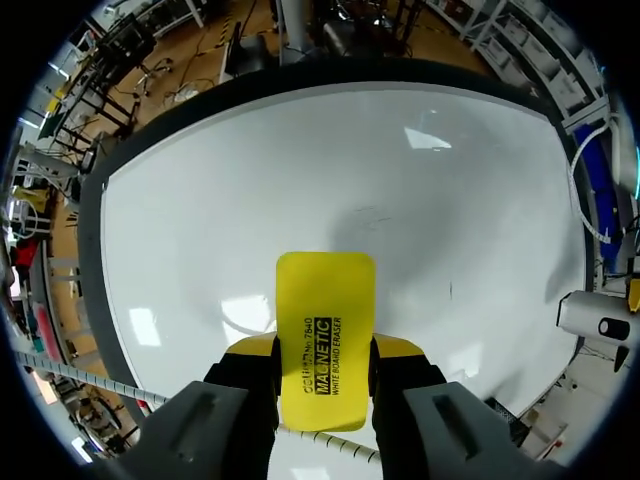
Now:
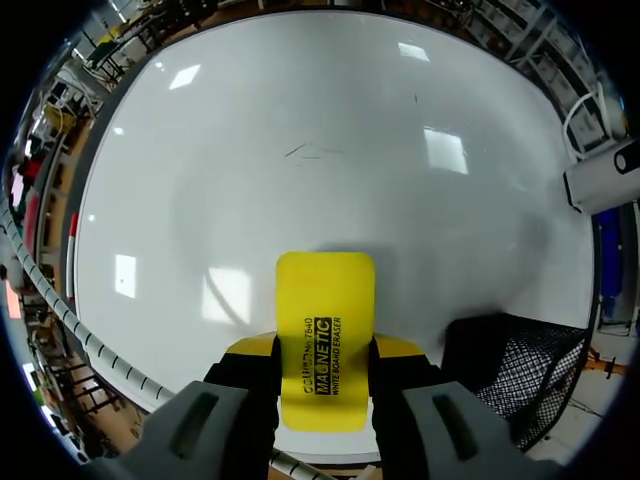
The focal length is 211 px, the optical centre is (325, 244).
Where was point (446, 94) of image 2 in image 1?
[478, 256]
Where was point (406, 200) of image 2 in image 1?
hidden
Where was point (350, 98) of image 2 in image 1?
[395, 321]
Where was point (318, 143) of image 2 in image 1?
hidden
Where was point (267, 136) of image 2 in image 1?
hidden
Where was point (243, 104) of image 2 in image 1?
hidden
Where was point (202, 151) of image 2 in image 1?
hidden
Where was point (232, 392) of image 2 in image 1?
on the gripper
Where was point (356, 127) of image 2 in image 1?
hidden
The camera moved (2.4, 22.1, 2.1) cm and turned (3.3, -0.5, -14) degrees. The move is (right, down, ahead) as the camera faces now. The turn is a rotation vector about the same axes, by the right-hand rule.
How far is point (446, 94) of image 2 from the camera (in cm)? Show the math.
Match in image 1: (478, 256)
Lens distortion: too large to triangulate
Depth by eye ≈ 15.4 cm
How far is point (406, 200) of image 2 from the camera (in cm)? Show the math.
Match in image 1: hidden, so can't triangulate
Depth by eye ≈ 14.1 cm
